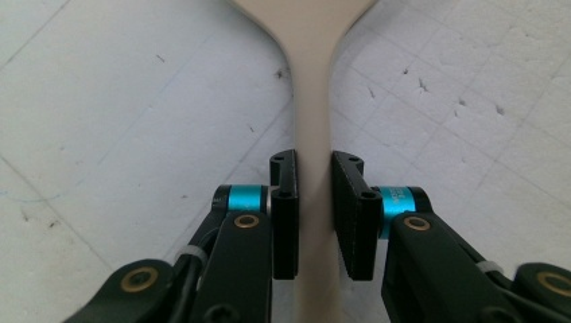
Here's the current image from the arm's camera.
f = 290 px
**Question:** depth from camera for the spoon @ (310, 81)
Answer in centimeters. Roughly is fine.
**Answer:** 10 centimeters

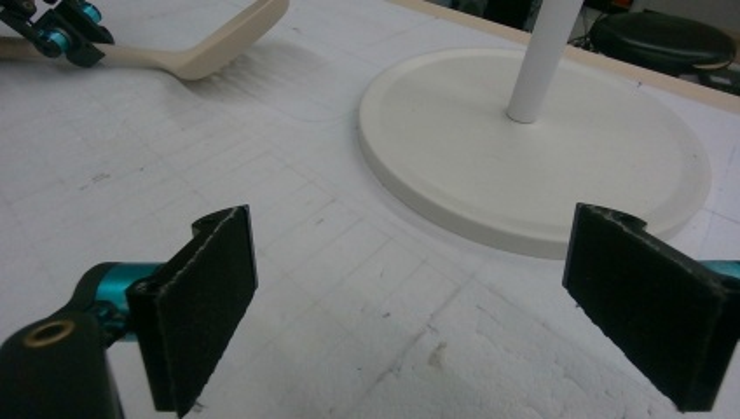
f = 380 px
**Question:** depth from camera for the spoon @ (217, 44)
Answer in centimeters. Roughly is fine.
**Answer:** 27 centimeters

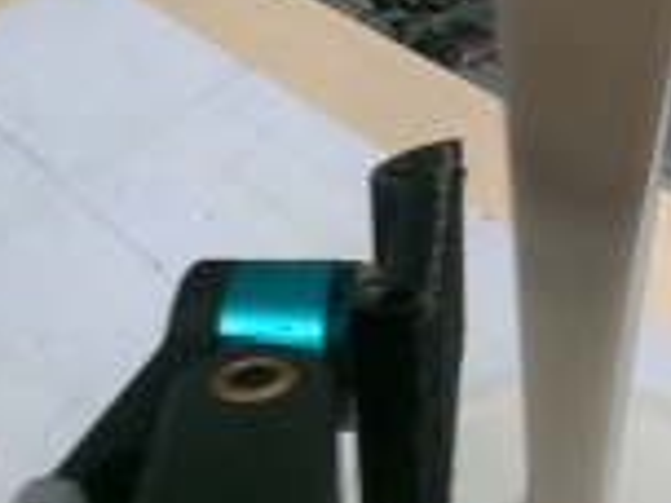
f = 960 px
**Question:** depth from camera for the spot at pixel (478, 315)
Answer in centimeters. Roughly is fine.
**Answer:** 46 centimeters

